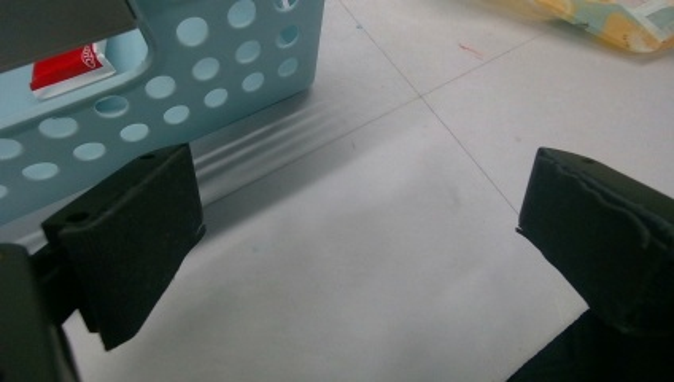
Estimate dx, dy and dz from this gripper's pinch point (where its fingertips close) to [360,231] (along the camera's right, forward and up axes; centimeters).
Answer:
(0.4, 2.6, -2.0)

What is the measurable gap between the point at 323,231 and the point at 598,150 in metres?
0.133

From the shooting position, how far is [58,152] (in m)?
0.106

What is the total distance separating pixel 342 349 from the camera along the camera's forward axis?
0.382 feet

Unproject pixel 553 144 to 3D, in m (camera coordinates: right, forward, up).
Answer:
(0.100, 0.157, 0.022)

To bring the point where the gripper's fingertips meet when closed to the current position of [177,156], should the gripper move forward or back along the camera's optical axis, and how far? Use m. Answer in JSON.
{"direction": "back", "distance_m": 0.028}

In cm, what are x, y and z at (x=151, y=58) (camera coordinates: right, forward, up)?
(-5.1, 9.4, 3.6)

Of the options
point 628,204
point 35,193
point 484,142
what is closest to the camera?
point 628,204

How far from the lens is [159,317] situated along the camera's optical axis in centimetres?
11.6

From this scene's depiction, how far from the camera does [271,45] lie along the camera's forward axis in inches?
4.63

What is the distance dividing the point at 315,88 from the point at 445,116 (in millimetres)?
61

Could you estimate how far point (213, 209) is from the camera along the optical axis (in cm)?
13.2

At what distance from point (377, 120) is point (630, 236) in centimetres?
10.8

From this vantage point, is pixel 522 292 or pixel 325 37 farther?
pixel 325 37

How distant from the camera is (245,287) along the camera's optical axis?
0.122 metres

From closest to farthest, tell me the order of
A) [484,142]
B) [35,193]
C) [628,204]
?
[628,204] → [35,193] → [484,142]

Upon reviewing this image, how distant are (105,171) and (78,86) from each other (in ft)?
0.130

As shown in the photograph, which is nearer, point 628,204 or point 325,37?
point 628,204

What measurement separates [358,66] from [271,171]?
0.225 ft

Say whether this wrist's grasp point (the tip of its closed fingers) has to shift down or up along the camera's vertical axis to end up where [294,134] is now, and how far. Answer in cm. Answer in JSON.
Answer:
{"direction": "up", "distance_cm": 1.9}

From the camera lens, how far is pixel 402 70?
0.167 metres

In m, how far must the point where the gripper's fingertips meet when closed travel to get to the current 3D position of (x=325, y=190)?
0.033

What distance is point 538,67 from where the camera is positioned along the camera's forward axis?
175 millimetres

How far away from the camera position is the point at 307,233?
13.1 cm

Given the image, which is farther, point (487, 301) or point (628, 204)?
point (487, 301)

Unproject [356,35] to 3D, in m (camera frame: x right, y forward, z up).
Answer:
(0.010, 0.173, 0.078)

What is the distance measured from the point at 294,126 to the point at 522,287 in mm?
111
